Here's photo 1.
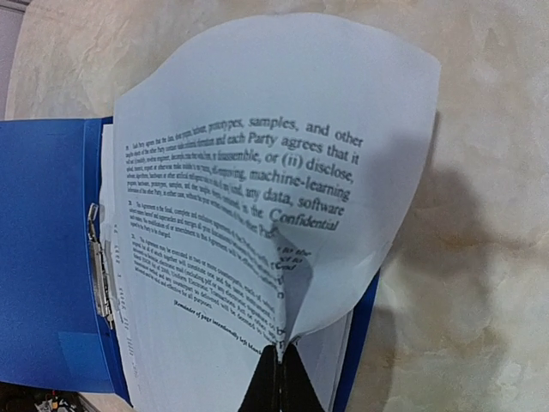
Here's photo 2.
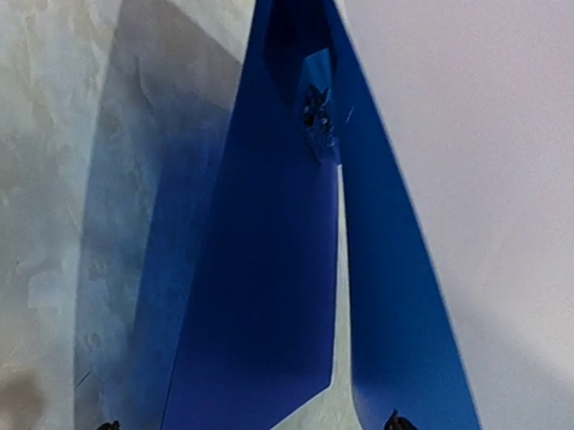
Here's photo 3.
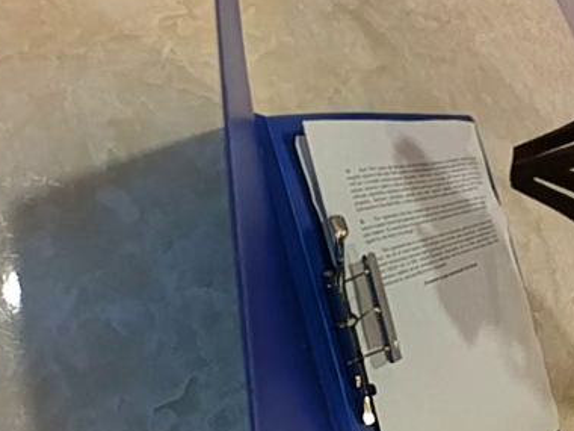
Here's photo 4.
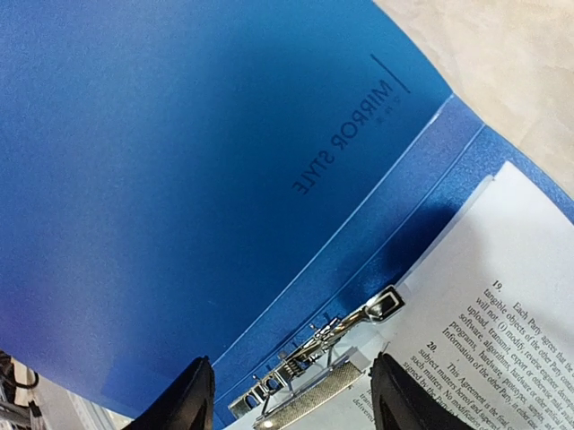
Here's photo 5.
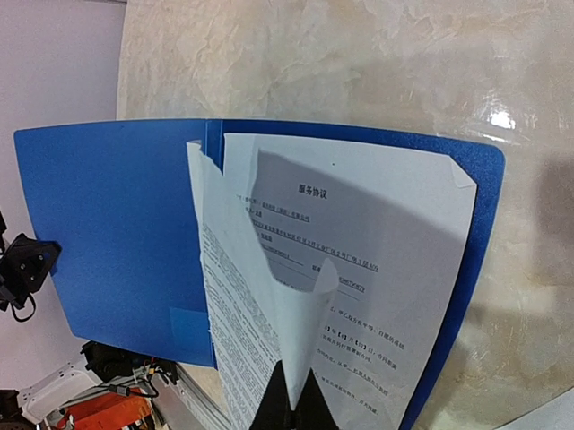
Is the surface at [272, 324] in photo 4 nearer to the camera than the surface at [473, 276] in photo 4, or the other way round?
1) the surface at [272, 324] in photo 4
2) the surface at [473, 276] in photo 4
2
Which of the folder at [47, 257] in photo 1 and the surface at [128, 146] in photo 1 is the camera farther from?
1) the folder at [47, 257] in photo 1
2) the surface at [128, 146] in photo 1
1
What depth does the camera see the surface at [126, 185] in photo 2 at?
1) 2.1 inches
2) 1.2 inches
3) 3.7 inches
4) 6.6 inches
4
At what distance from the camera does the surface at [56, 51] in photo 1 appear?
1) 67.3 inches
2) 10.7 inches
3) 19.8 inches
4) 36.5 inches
2
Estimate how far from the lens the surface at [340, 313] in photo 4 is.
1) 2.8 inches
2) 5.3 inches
2
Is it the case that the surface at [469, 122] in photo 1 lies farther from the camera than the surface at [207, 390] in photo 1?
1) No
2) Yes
1
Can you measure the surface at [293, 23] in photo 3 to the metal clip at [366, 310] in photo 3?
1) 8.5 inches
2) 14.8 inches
1
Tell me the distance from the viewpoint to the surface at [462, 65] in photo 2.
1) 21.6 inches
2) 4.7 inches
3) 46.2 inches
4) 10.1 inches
1
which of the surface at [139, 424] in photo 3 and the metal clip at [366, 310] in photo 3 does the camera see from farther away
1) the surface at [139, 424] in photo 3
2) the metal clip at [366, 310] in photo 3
2
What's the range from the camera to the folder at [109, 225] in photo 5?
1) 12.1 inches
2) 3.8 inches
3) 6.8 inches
1
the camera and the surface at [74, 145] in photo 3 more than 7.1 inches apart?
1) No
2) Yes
2
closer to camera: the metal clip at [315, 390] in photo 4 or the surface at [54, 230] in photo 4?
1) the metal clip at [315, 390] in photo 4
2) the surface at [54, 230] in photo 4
2
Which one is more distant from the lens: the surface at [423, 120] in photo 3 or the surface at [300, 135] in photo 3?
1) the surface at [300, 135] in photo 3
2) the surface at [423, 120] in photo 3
2
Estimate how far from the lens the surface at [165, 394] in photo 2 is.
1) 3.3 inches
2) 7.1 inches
2
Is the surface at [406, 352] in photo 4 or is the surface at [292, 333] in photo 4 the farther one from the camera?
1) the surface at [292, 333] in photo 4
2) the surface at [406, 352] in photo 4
1
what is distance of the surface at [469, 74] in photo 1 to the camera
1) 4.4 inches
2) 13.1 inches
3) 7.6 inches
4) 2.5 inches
1
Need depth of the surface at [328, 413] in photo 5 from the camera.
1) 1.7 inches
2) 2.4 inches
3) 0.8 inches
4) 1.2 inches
2
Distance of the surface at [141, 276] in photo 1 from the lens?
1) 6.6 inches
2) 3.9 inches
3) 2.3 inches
1
